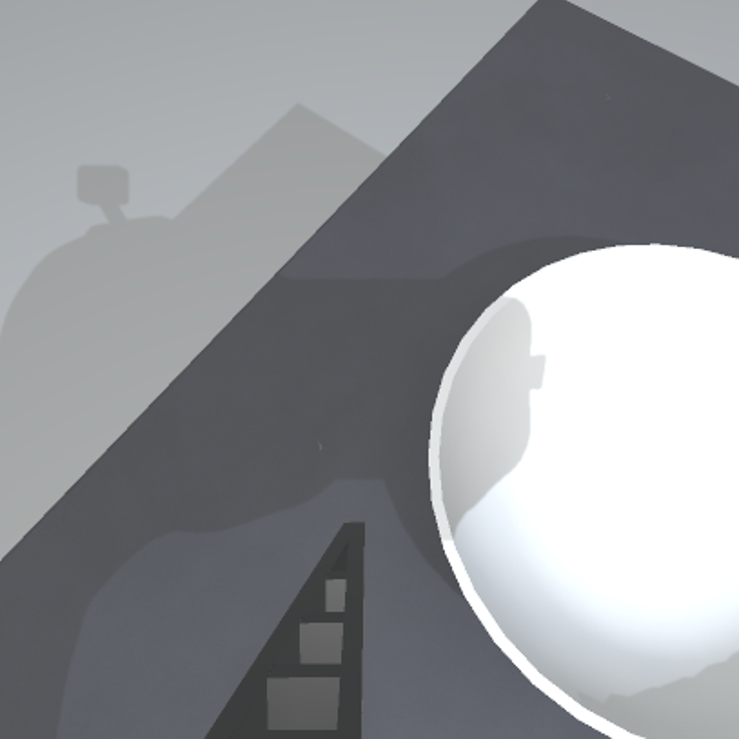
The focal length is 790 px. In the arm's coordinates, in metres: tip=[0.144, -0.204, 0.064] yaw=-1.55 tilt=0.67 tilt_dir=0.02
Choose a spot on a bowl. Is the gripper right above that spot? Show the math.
Bowl: at (696, 502)
Going straight down, the gripper lands at: (534, 621)
Gap right in the picture ≈ 0.060 m
Gap up in the picture ≈ 0.038 m
Picture right, in the arm's axes = (cos(yaw), sin(yaw)) = (cos(-1.55), sin(-1.55)) = (0.021, -1.000)
Picture up, in the arm's axes = (-sin(yaw), cos(yaw)) = (1.000, 0.021)
Move = gap right · picture right + gap up · picture up = 0.060 · (0.021, -1.000) + 0.038 · (1.000, 0.021) = (0.039, -0.059) m
Goal = tip + move = (0.144, -0.204) + (0.039, -0.059) = (0.183, -0.263) m
Distance to move = √(0.039² + (-0.059)²) = 0.071 m
Lined up (within 0.02 m)? 0.071 ≥ 0.02, so no
